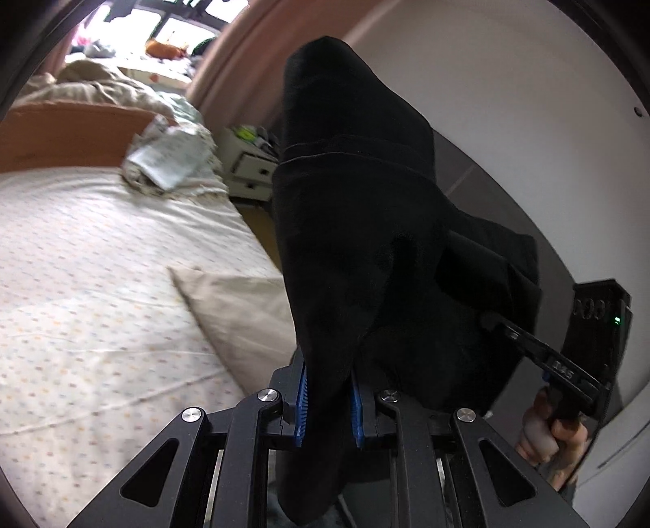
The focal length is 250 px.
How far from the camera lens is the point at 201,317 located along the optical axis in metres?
0.394

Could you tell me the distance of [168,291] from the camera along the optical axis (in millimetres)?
393

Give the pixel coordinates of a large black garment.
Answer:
(366, 228)

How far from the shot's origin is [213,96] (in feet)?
3.382

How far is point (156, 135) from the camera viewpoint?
1.765 ft

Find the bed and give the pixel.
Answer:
[89, 260]

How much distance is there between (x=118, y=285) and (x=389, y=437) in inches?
18.31

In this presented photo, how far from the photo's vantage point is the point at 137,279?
35.7cm

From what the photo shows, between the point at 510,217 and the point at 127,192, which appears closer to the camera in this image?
the point at 127,192

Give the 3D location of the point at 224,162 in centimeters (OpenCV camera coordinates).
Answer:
(-62.4, -72.3, 128.1)

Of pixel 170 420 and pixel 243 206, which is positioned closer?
pixel 170 420

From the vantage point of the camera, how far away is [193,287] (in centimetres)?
40.5

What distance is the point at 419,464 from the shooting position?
1.82 inches

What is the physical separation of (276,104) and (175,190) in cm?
130.8

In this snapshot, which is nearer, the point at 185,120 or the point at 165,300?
the point at 165,300

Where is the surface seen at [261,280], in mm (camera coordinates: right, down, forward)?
(-145, -3, 537)

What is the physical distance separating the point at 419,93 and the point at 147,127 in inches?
53.43

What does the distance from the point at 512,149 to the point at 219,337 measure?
4.633 ft

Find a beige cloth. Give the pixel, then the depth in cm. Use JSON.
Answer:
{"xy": [240, 317], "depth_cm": 41.8}

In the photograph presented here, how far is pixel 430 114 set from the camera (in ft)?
3.408
